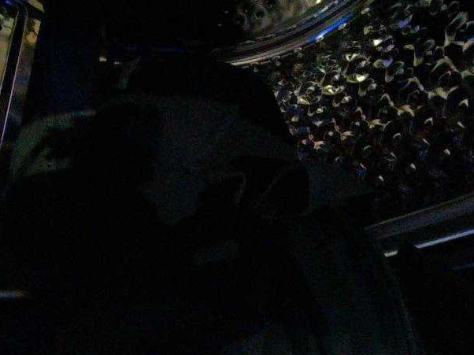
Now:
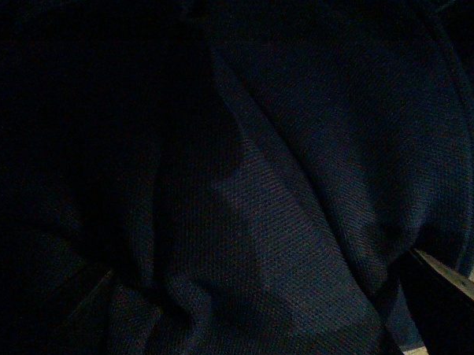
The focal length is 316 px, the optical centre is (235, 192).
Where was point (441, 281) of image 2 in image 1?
on the gripper
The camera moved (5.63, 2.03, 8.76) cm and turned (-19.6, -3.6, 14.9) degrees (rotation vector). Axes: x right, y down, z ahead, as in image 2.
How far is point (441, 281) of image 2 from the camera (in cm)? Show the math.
In image 1: it moves with the camera, so can't triangulate
Depth ≈ 8.0 cm
